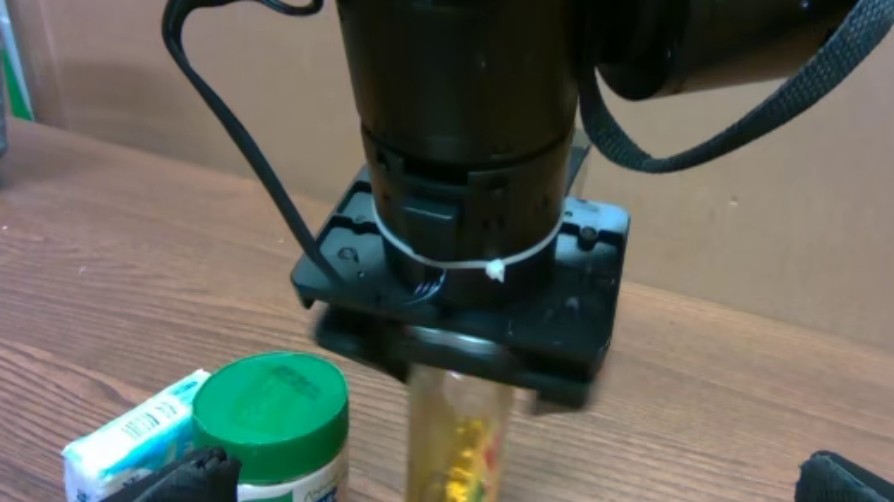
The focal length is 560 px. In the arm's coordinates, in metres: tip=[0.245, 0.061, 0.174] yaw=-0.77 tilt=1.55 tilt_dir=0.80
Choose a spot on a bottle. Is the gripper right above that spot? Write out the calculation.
Bottle: pixel (461, 404)
Spot straight below the gripper: below the image
Gap right in the image ≈ -0.017 m
Gap up in the image ≈ 0.106 m
Image right, in the arm's axes = (cos(yaw), sin(yaw)) = (cos(-0.77), sin(-0.77)) = (0.718, -0.696)
Image up, in the arm's axes = (-sin(yaw), cos(yaw)) = (0.696, 0.718)
Move = gap right × image right + gap up × image up = -0.017 × (0.718, -0.696) + 0.106 × (0.696, 0.718) = (0.062, 0.088) m
Target = tip + move = (0.245, 0.061) + (0.062, 0.088) = (0.307, 0.149) m
Distance to move = √(0.062² + 0.088²) = 0.108 m
Lined up (within 0.02 m)? 0.108 ≥ 0.02, so no
